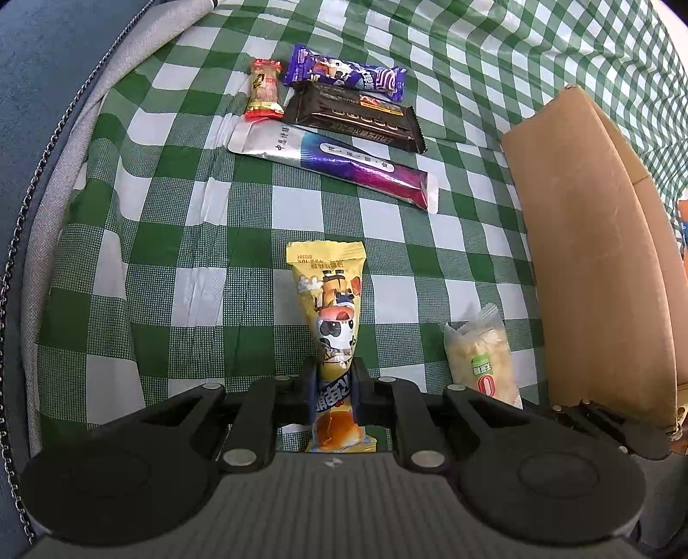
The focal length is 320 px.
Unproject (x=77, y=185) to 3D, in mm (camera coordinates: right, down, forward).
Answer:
(-137, -54, 122)

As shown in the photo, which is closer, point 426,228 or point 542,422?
point 542,422

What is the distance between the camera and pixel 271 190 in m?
0.193

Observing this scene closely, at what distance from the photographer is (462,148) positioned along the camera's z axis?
29.0 cm

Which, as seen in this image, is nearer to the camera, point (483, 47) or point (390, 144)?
point (390, 144)

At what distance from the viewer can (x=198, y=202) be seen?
17.2 centimetres

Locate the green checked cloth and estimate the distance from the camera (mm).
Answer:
(172, 258), 158 mm

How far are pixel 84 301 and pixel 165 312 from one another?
0.045 meters

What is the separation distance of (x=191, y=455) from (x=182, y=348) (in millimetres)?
103

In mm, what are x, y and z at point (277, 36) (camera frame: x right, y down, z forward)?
(-55, -236, 229)

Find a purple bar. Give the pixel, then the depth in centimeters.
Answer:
(344, 78), 23.3 centimeters

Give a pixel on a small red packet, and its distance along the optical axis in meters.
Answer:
(265, 88), 0.203 meters

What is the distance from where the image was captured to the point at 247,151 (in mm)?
191

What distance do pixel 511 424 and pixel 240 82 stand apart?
0.890 ft

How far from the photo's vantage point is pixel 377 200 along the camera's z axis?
0.225 m

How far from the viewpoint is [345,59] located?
0.253 m

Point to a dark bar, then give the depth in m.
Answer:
(357, 118), 0.222 m

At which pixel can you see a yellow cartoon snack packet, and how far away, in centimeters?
(329, 301), 14.4 centimeters

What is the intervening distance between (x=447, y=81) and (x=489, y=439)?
1.327 ft

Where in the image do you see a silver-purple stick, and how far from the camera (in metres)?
(331, 164), 0.205 metres

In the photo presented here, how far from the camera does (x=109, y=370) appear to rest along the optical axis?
11.1 cm

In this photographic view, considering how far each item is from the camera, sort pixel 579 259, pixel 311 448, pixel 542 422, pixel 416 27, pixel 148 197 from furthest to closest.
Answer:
pixel 416 27 > pixel 579 259 > pixel 148 197 > pixel 311 448 > pixel 542 422

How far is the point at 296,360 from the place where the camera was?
0.168 meters
